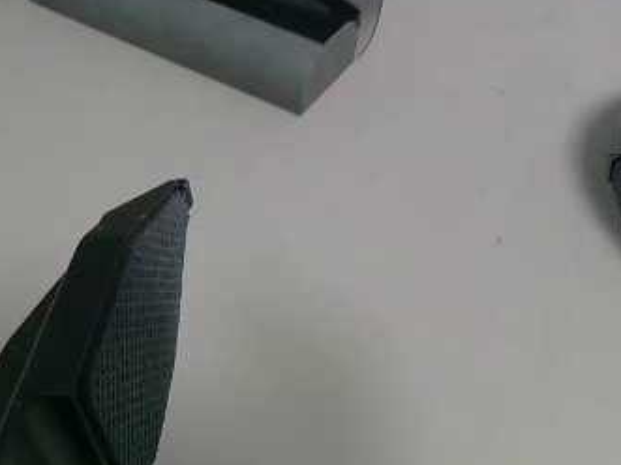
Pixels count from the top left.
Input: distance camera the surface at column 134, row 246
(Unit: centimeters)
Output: 10.4 cm.
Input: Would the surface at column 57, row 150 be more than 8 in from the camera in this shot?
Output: Yes.
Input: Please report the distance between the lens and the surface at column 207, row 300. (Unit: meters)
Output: 0.258 m.
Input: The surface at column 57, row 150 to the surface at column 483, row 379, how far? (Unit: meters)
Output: 0.186 m.
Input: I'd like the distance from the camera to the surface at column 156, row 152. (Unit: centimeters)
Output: 30.5 cm.
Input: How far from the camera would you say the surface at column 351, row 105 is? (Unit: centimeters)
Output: 34.6 cm.
